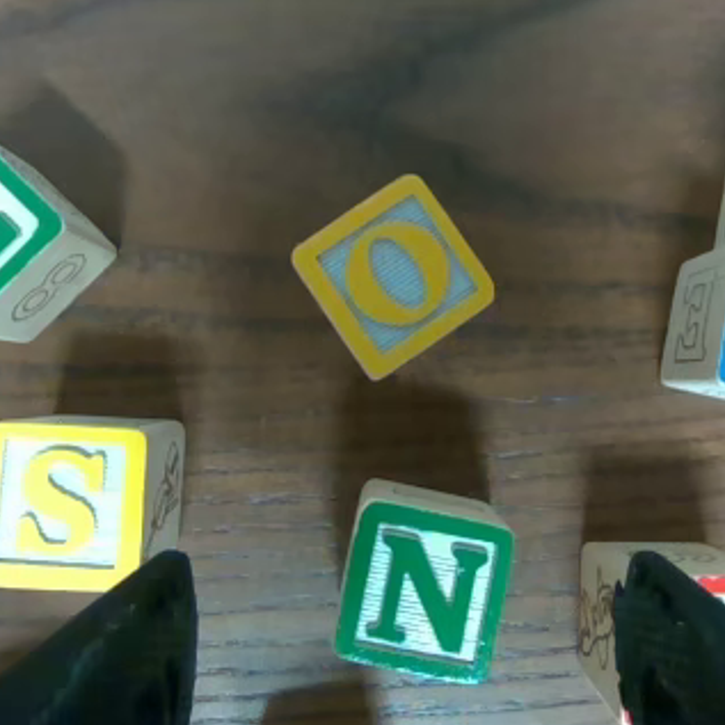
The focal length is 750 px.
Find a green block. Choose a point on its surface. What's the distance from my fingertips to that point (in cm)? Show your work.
Where the fingertips would meet: at (393, 595), depth ≈ 9.5 cm
Green block: at (428, 568), depth ≈ 13.7 cm
Forward = object depth - fingertip depth = 13.7 - 9.5 = 4.2 cm
Right of the fingertips ≈ 0.6 cm
Down from the fingertips ≈ 1.0 cm
Total distance = √(forward² + right² + down²) = √(4.2² + 0.6² + 1.0²) = 4.4 cm
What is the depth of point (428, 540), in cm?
13.7
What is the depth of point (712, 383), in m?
0.15
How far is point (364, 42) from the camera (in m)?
0.18
